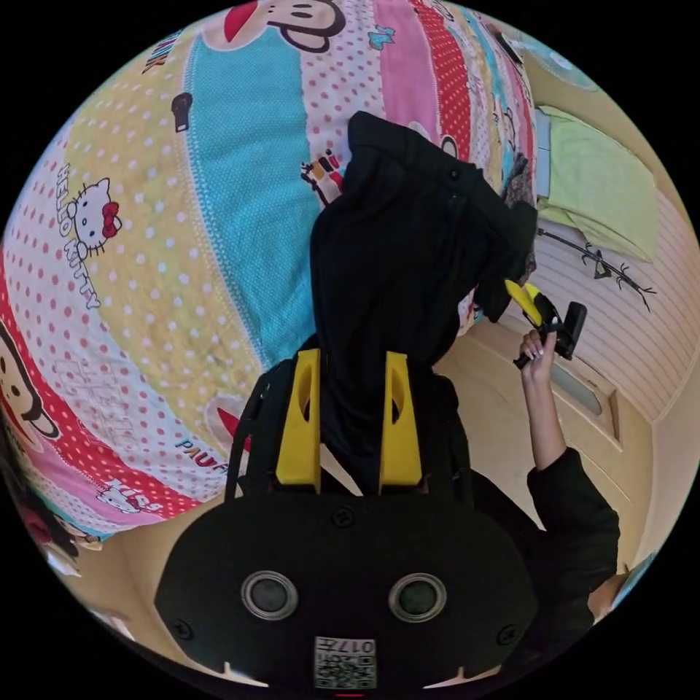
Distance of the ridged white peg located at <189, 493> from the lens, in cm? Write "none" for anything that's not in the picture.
none
